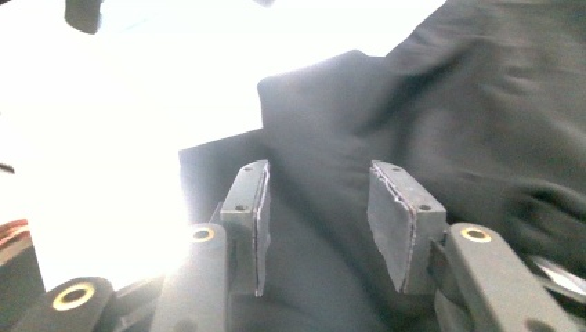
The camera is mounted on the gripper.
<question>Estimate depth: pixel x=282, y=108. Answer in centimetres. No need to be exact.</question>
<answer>It's about 19 centimetres away.</answer>
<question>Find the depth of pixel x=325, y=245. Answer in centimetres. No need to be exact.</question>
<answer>Depth: 15 centimetres.</answer>
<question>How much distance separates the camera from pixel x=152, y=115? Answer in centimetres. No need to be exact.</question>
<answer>I'd say 22 centimetres.</answer>
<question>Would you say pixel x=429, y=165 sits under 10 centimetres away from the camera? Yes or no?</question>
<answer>no</answer>
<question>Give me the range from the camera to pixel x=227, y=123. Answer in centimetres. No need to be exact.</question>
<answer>Roughly 20 centimetres from the viewpoint.</answer>
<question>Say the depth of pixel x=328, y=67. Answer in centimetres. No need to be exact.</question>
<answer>The depth is 21 centimetres.</answer>
